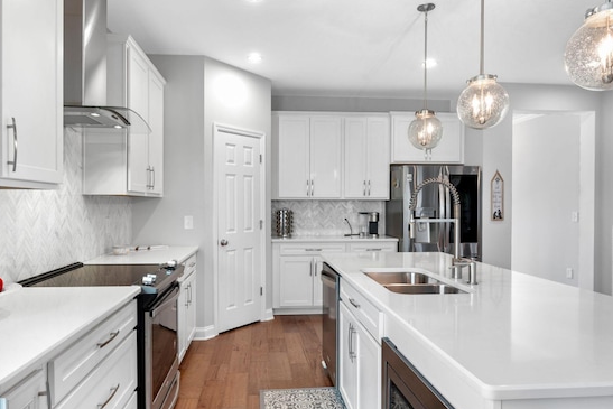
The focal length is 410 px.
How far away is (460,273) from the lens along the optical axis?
2139mm

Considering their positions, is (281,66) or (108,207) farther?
(281,66)

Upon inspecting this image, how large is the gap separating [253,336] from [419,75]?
129 inches

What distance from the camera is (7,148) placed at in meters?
1.28

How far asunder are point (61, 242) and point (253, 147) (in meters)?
2.29

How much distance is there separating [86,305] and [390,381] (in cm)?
118

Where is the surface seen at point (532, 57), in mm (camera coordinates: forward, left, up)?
(4093, -2193, 1425)

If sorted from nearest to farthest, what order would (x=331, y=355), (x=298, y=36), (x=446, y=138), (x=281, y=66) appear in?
(x=331, y=355), (x=298, y=36), (x=281, y=66), (x=446, y=138)

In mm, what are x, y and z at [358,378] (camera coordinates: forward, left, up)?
(2058, -259, -882)

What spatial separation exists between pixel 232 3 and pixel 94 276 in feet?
6.75

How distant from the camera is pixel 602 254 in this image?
16.0ft

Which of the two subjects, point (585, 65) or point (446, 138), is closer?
point (585, 65)

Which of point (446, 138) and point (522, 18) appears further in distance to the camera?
point (446, 138)

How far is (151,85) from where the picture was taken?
11.0 feet

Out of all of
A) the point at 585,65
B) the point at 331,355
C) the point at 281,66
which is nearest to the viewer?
the point at 585,65

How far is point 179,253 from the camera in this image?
3.22 m

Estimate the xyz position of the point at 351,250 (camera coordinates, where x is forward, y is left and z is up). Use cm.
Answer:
(482, -52, -54)

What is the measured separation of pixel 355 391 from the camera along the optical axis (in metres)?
2.11

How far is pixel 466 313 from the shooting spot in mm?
1441

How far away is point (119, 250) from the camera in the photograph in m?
3.12

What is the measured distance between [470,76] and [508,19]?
126 centimetres

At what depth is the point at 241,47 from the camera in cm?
367

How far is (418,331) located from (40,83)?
161cm
